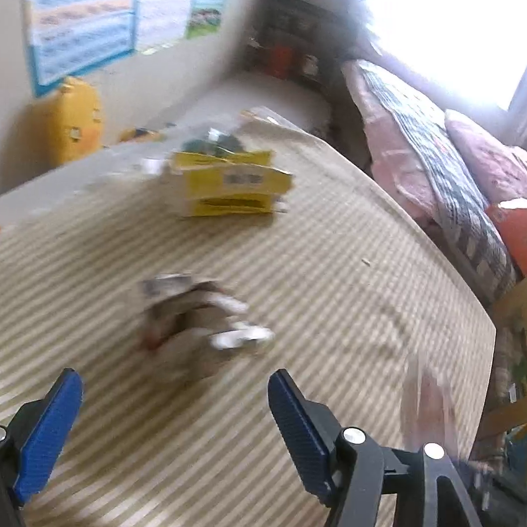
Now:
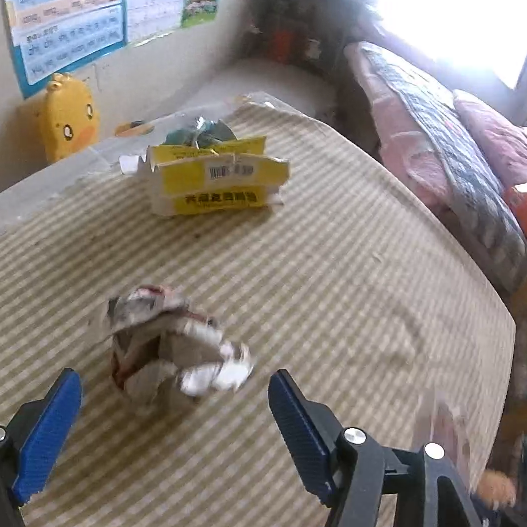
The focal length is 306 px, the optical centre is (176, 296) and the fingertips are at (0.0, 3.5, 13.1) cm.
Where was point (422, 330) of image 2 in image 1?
[407, 327]
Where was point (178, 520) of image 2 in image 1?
[198, 489]
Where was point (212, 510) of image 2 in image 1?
[229, 479]
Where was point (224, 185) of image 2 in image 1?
[235, 191]
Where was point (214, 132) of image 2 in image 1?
[226, 144]
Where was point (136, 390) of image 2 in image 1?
[167, 358]
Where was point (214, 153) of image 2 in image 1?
[229, 162]
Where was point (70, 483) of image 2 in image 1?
[95, 455]
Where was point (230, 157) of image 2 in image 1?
[243, 167]
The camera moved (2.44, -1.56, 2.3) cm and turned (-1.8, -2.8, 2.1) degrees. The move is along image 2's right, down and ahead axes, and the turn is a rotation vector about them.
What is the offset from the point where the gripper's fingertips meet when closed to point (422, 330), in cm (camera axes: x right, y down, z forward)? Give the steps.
Match in image 1: (407, 327)
Lens distortion: too large to triangulate
Depth by eye: about 21.0 cm
Right of the camera: about 22.4 cm
Down from the camera: about 3.1 cm
Offset = (right, down, depth) - fingertips = (22.4, 3.1, 21.0) - (0.0, 3.5, 13.1) = (22.4, -0.4, 7.9) cm
Between the fingers? no
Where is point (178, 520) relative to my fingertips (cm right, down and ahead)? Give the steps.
Match in image 1: (198, 489)
Lens distortion: too large to triangulate
Depth by eye: about 14.3 cm
Right of the camera: about 0.2 cm
Down from the camera: about 13.1 cm
Offset = (right, down, depth) - fingertips = (0.2, 13.1, 14.3) - (0.0, 3.5, 13.1) = (0.2, 9.6, 1.2) cm
Between the fingers? no
